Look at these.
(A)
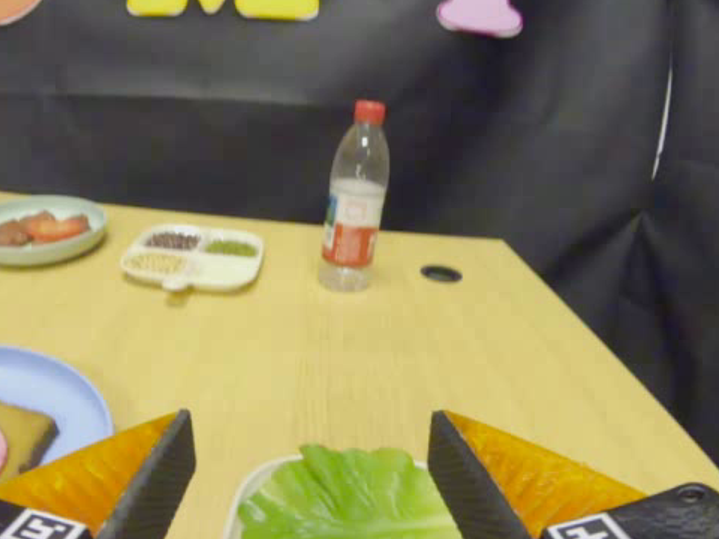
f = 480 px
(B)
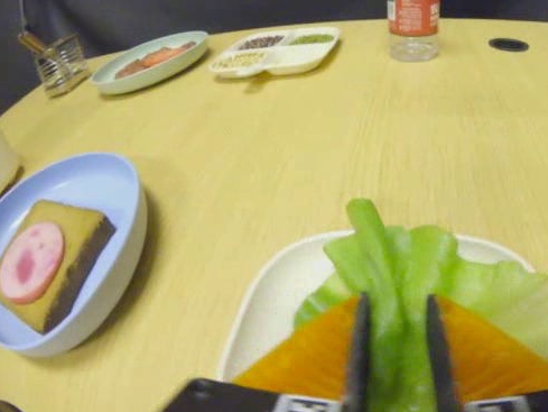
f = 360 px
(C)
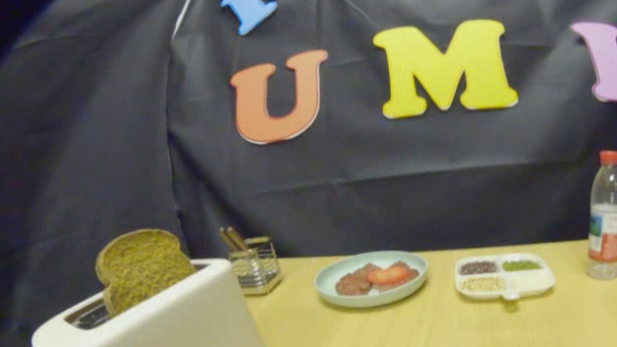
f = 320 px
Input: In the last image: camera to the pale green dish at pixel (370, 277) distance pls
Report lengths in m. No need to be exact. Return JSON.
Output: {"result_m": 0.53}
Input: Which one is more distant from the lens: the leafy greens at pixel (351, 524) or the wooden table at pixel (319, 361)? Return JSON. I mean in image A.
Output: {"result": "wooden table"}
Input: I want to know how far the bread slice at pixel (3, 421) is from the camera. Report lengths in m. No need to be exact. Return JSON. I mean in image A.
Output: {"result_m": 0.22}
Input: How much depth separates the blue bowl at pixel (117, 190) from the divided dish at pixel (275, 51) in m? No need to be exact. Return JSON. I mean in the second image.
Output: {"result_m": 0.17}
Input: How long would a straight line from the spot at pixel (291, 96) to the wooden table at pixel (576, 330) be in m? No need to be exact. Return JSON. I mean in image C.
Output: {"result_m": 0.92}
